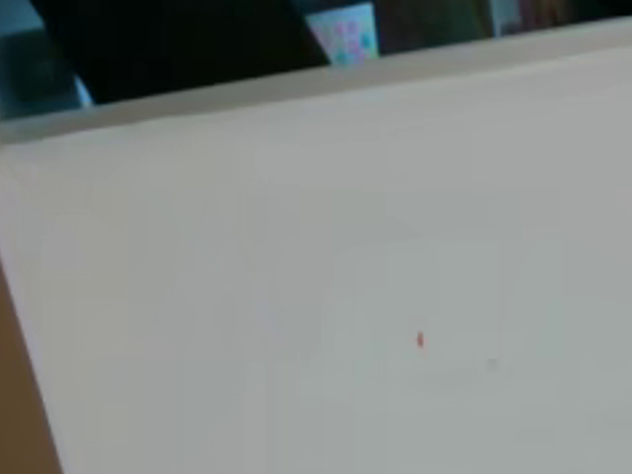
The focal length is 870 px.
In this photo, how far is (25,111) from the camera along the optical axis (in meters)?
0.792

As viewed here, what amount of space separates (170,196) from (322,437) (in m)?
0.228

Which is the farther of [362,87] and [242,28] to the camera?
[242,28]

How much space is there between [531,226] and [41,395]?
18.19 inches

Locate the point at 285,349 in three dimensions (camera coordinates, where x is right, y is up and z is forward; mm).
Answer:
(-22, -92, 715)

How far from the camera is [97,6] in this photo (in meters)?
0.751

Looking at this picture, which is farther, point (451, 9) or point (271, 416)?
point (271, 416)

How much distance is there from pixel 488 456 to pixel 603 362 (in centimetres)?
12.2

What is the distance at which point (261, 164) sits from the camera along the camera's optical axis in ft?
2.269

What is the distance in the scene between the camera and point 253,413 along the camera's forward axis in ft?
2.420

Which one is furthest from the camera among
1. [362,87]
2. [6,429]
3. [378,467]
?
[6,429]

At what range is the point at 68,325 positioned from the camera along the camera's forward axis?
2.579ft

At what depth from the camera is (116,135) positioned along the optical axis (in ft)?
2.403

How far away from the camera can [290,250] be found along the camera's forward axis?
2.285 ft

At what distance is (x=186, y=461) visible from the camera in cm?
77.2

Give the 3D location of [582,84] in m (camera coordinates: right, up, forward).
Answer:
(0.184, 0.106, 0.592)

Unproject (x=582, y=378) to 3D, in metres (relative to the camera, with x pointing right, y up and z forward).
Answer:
(0.200, -0.106, 0.628)

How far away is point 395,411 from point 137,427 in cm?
23.6

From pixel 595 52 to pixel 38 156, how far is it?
45.0 centimetres

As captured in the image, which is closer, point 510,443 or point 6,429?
point 510,443

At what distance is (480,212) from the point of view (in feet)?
2.081

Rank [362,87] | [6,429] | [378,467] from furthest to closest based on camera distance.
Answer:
[6,429]
[378,467]
[362,87]

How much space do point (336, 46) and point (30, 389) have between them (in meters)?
0.399
